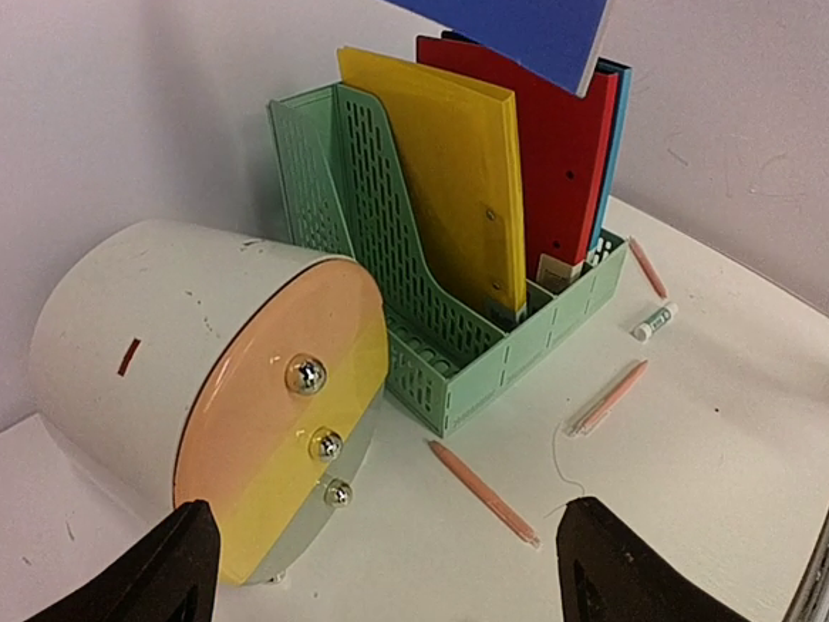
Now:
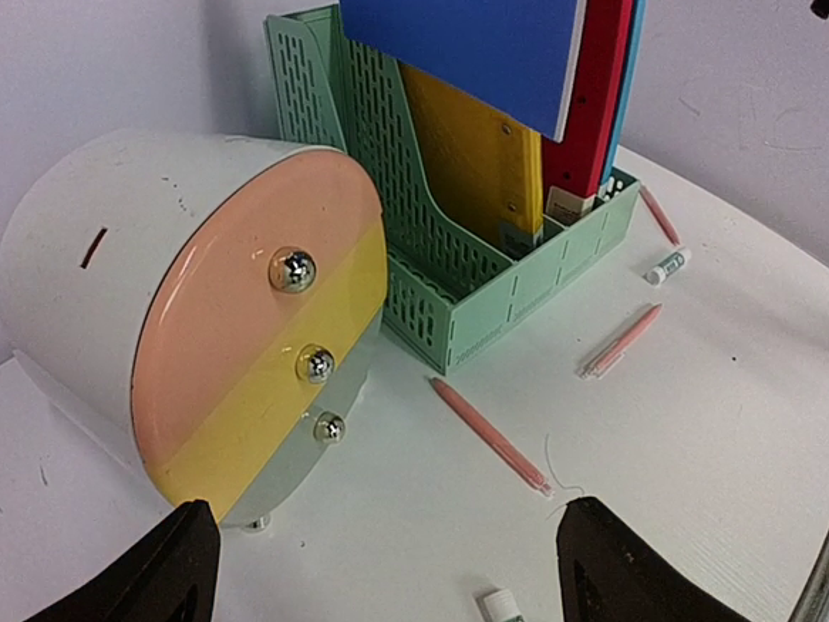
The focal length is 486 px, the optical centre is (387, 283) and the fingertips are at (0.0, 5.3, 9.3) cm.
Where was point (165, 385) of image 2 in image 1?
[203, 479]
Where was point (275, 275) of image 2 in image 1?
[291, 379]
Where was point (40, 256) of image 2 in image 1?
[76, 358]
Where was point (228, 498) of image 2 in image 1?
[253, 560]
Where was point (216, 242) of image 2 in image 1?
[241, 363]
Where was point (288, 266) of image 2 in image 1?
[302, 372]
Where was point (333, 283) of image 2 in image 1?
[340, 375]
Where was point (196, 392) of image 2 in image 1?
[228, 481]
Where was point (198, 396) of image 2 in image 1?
[229, 484]
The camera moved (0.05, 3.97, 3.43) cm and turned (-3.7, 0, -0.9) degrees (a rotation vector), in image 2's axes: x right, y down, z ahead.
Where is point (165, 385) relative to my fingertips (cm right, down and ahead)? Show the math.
In image 1: (203, 479)
Lens distortion: too large to triangulate
Depth by eye ≈ 18.9 cm
Right of the camera ≈ -9.4 cm
Down from the camera ≈ 4.3 cm
From the fingertips = (right, down, depth) - fingertips = (-9.4, 4.3, 18.9) - (0.0, 5.3, 9.3) = (-9.4, -1.0, 9.6) cm
If I closed now, would that point be between the fingertips? no
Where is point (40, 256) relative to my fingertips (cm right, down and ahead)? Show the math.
In image 1: (76, 358)
Lens distortion: too large to triangulate
Depth by eye ≈ 21.8 cm
Right of the camera ≈ -18.9 cm
Down from the camera ≈ -1.4 cm
From the fingertips = (right, down, depth) - fingertips = (-18.9, -1.4, 21.8) - (0.0, 5.3, 9.3) = (-18.9, -6.7, 12.5) cm
If I closed now, would that point be between the fingertips? no
